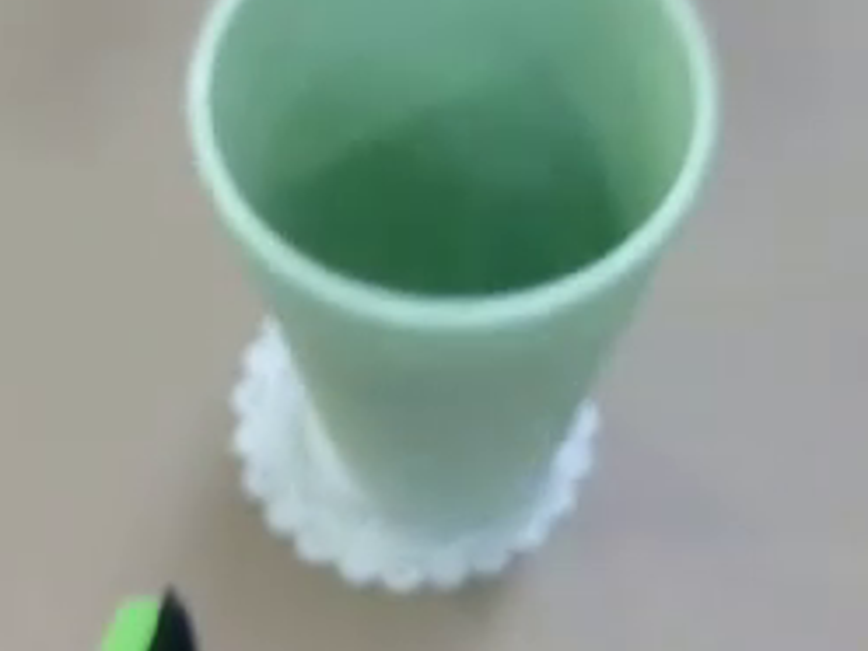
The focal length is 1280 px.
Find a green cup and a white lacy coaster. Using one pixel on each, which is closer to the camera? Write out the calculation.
Green cup: pixel (449, 82), depth ≈ 27.2 cm
White lacy coaster: pixel (309, 502), depth ≈ 33.6 cm
Compare the depths: 27.2 < 33.6
Closer to the camera: green cup
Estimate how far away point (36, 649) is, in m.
0.316
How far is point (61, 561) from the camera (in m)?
0.328
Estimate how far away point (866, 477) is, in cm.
34.1
